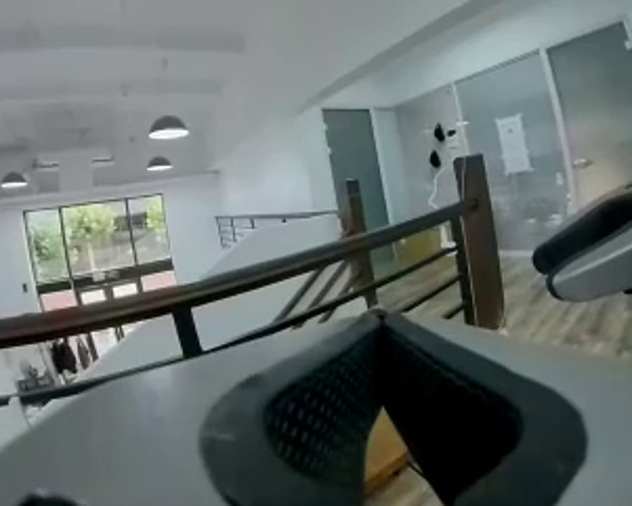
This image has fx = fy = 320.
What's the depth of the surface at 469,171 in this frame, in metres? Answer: 1.801 m.
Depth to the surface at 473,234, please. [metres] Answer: 1.834 m.
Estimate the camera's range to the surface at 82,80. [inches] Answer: 167.9 in.
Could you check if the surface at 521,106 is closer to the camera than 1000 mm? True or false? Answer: False.
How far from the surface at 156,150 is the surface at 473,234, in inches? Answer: 258.3 in.
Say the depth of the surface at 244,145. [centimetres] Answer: 555.5 cm.
